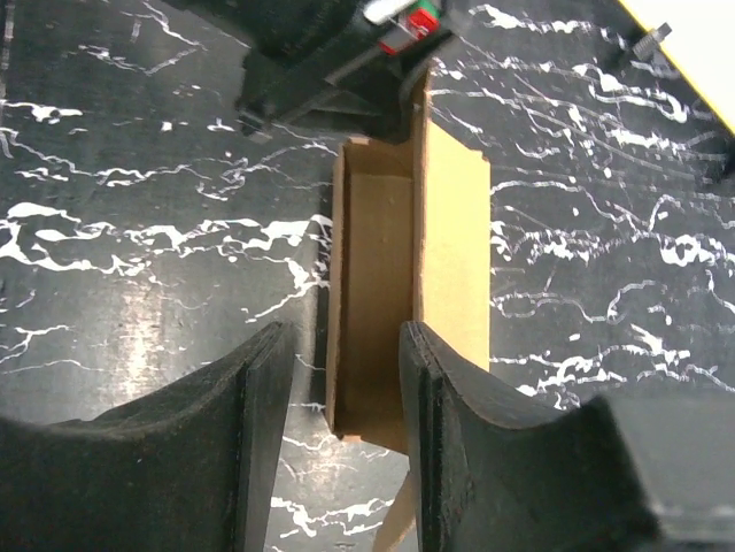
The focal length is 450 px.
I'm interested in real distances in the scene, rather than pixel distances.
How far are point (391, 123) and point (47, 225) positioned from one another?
0.729 feet

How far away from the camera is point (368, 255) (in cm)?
30.2

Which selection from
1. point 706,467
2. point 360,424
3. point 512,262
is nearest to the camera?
point 706,467

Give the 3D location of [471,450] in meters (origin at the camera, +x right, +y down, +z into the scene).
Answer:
(0.015, 0.025, 0.067)

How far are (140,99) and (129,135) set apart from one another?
26mm

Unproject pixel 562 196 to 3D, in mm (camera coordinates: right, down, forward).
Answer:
(158, -69, 367)

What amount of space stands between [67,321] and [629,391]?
0.417 metres

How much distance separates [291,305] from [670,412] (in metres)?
0.286

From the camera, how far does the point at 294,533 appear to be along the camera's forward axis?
298 millimetres

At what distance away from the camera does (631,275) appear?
1.237 ft

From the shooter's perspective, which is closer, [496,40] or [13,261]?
[13,261]

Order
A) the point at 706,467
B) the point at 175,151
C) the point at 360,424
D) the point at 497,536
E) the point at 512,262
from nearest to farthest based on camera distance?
the point at 706,467 < the point at 497,536 < the point at 360,424 < the point at 175,151 < the point at 512,262

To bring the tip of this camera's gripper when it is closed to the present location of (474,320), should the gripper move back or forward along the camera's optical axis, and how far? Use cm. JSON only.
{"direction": "forward", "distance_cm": 12.2}

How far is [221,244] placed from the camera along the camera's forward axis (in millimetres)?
302

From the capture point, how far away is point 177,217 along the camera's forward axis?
29.7 cm

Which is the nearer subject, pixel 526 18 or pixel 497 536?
pixel 497 536

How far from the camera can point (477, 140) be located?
13.88 inches

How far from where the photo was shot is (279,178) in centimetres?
31.4

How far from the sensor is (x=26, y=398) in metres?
0.269

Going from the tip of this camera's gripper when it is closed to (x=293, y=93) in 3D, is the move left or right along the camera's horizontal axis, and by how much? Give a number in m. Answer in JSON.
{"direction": "left", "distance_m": 0.020}

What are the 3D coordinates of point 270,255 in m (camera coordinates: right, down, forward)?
(-0.067, -0.017, 0.309)

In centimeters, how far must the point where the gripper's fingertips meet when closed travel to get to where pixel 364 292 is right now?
15.2

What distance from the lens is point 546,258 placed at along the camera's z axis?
35.9 centimetres

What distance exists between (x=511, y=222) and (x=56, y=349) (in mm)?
326

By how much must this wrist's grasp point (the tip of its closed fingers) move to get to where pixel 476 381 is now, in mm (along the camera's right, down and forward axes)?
(30, 4, -58)

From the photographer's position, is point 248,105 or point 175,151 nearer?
point 248,105

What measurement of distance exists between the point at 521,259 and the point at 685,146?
200 millimetres
